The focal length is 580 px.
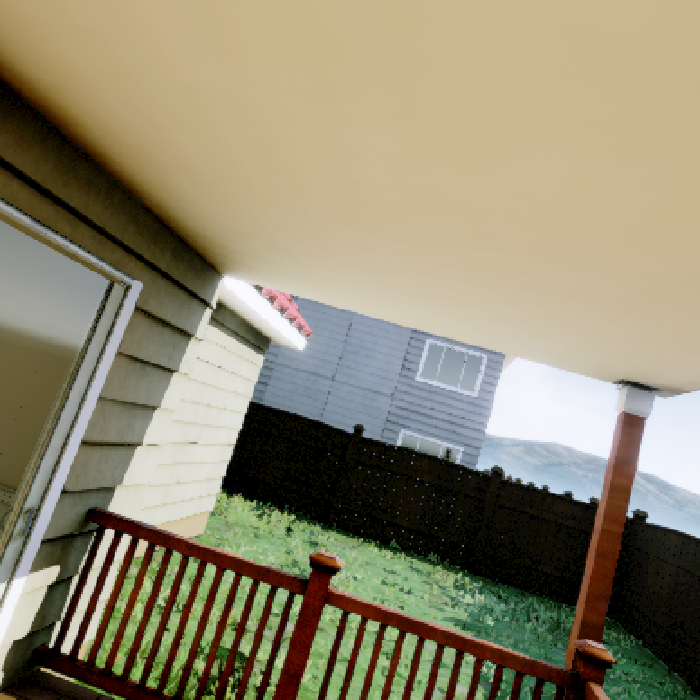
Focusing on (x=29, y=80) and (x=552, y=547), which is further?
(x=552, y=547)

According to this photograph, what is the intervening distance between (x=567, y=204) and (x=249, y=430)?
40.4 feet

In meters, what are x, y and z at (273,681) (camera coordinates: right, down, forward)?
(-0.60, 2.65, 4.85)

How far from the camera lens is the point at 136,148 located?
223 cm

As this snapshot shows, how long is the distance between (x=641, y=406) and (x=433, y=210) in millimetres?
2310

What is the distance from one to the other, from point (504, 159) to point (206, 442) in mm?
7038

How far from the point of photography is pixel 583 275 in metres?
2.06

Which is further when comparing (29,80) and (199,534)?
(199,534)

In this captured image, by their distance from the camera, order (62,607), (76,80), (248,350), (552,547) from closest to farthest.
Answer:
(76,80) < (62,607) < (248,350) < (552,547)

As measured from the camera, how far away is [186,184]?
246 centimetres

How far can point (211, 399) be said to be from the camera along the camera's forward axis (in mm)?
7641

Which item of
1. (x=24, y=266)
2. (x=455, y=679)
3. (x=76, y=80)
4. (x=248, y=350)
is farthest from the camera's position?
(x=248, y=350)

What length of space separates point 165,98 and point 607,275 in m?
1.57

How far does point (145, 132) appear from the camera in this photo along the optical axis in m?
2.04

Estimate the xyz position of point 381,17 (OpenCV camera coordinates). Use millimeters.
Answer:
(64, -657, 1097)

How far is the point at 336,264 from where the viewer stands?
2.95 meters

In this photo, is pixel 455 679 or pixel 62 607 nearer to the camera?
pixel 455 679

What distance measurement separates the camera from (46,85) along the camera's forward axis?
6.29 feet

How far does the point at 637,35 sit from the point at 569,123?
296mm

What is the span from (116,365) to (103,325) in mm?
300

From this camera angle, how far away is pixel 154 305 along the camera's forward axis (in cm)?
337

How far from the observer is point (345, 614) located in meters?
3.12

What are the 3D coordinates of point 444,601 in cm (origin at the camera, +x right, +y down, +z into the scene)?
(150, 387, 912)
